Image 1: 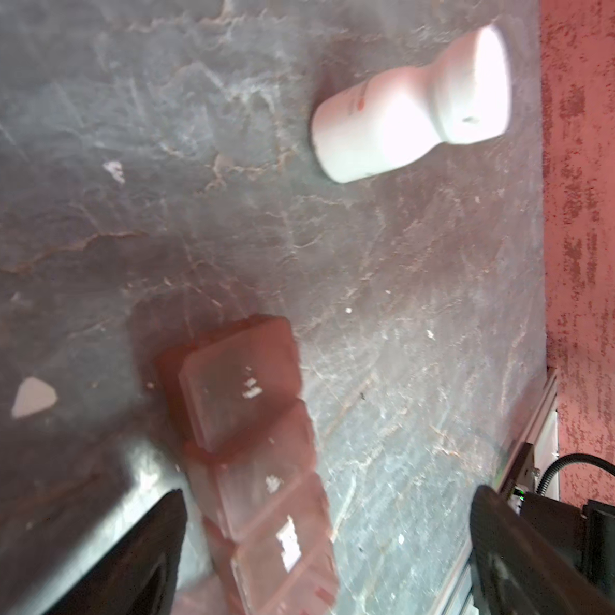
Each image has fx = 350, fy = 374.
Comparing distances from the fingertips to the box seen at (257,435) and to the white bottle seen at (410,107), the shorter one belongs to the box.
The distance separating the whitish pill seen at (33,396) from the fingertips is seventy-nine millimetres.
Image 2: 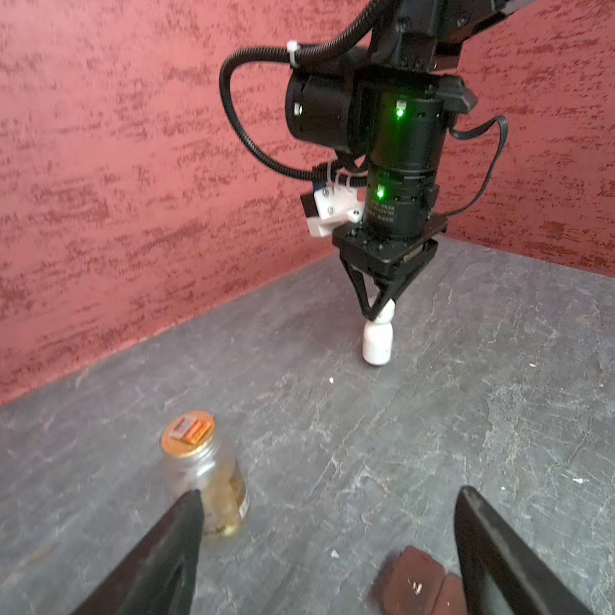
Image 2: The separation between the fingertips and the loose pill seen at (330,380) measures three hundred thirty millimetres.
